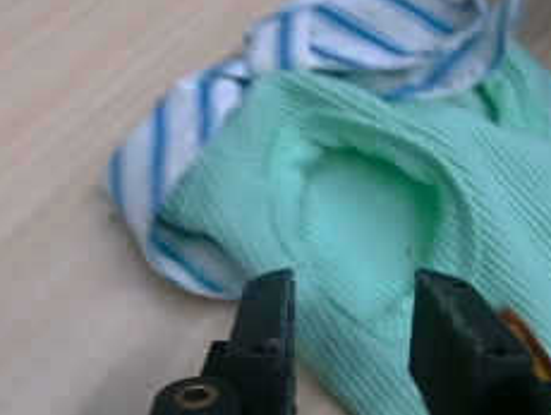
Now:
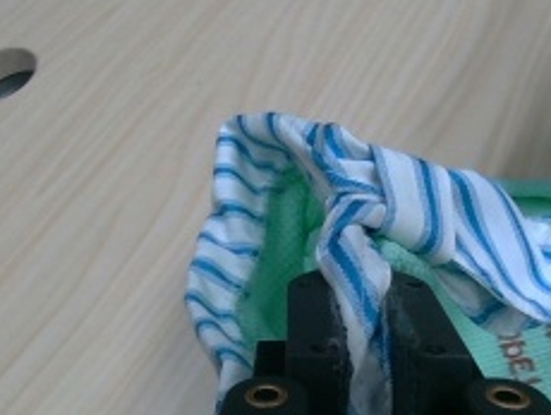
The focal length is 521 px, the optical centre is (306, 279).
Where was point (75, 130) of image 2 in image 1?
out of view
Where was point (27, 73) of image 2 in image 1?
out of view
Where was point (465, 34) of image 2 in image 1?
out of view
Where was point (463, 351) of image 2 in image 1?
on the gripper
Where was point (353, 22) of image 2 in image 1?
out of view
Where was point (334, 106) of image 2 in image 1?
out of view
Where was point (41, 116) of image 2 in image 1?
out of view
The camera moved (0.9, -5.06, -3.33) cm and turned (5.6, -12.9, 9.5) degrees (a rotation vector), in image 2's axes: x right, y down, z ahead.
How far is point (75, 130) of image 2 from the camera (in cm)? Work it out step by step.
Match in image 1: out of view, so can't triangulate
Depth by eye ≈ 28.7 cm
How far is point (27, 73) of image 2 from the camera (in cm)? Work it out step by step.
Match in image 1: out of view, so can't triangulate
Depth by eye ≈ 33.9 cm
